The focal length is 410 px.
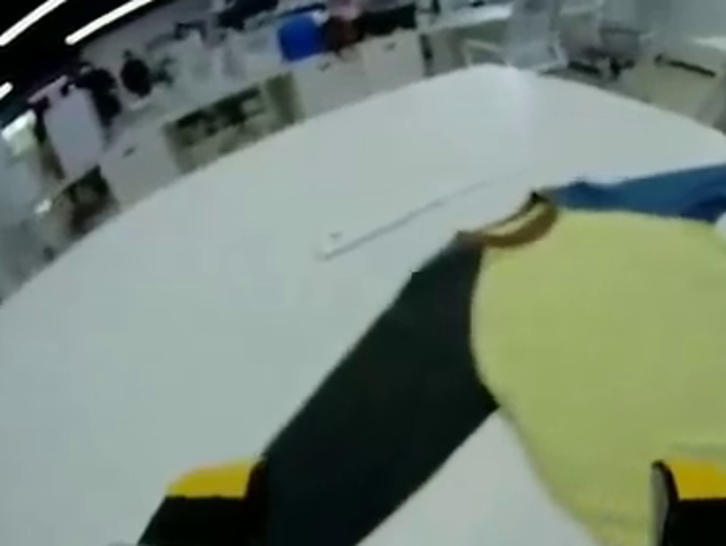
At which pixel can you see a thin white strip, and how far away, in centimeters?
(404,216), 51.8 centimeters

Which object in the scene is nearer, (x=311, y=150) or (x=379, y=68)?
(x=311, y=150)

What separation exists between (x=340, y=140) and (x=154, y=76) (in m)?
5.409

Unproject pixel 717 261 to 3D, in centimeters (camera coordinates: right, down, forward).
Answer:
(36.0, -1.7, 30.9)

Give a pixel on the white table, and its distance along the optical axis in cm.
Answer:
(152, 323), 49.3 cm

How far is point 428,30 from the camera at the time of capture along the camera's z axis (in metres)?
2.251

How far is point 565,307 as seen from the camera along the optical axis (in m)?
0.330

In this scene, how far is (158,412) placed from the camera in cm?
37.2

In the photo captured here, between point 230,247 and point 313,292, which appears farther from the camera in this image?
point 230,247

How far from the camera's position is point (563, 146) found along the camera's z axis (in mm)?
575

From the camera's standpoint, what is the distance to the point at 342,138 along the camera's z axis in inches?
31.79

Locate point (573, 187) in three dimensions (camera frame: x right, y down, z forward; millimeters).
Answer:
(260, -112, 461)

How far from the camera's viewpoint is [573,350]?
294mm

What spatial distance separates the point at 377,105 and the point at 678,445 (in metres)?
0.931

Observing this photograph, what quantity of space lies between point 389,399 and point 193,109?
2159 mm

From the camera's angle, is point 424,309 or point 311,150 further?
point 311,150

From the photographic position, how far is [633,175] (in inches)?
18.56

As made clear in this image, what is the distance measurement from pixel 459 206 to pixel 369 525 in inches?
15.17

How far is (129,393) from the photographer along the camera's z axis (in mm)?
406
